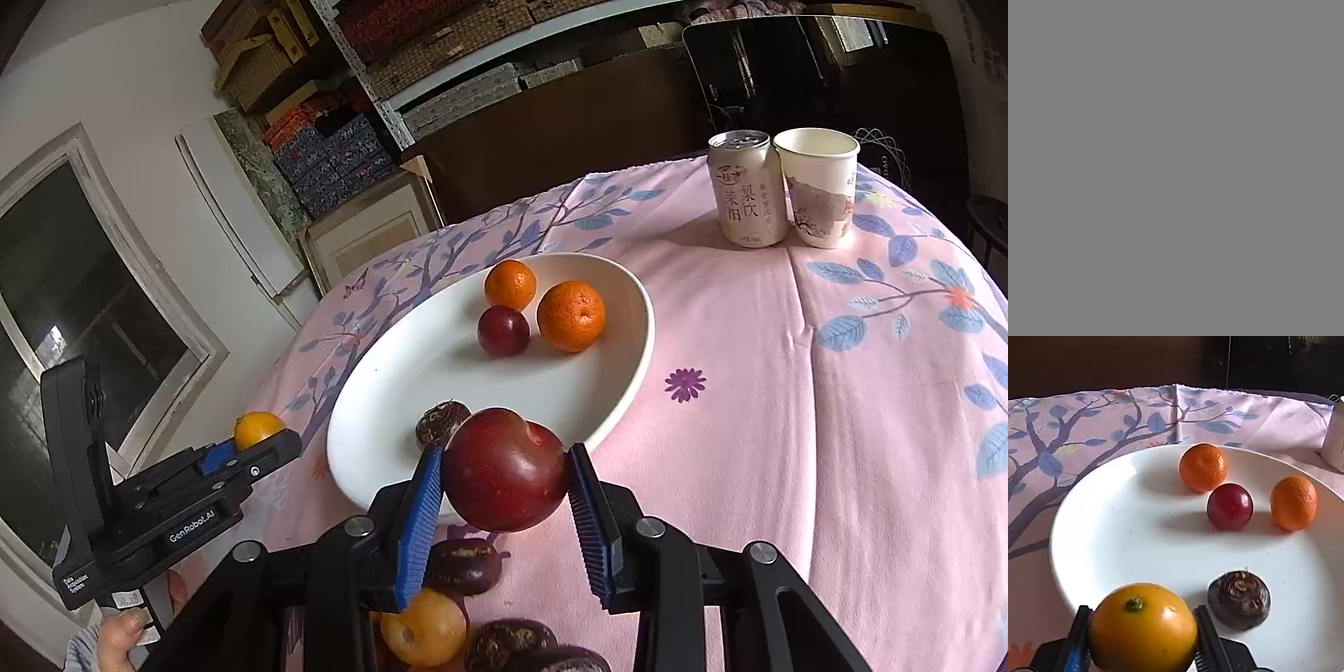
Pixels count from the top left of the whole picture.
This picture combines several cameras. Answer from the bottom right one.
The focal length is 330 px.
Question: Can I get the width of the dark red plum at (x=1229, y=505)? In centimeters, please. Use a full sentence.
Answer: The dark red plum at (x=1229, y=505) is approximately 3.9 centimeters in width.

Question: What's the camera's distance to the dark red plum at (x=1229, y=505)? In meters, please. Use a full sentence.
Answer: The dark red plum at (x=1229, y=505) has a depth from the camera of 0.252 meters.

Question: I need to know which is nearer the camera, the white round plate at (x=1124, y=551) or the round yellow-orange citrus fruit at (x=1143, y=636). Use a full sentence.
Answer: When the white round plate at (x=1124, y=551) and the round yellow-orange citrus fruit at (x=1143, y=636) are compared by distance to the camera, the closer is the round yellow-orange citrus fruit.

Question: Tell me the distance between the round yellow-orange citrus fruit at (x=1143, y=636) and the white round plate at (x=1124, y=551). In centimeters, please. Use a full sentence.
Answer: From the round yellow-orange citrus fruit at (x=1143, y=636) to the white round plate at (x=1124, y=551) it is 15.7 centimeters.

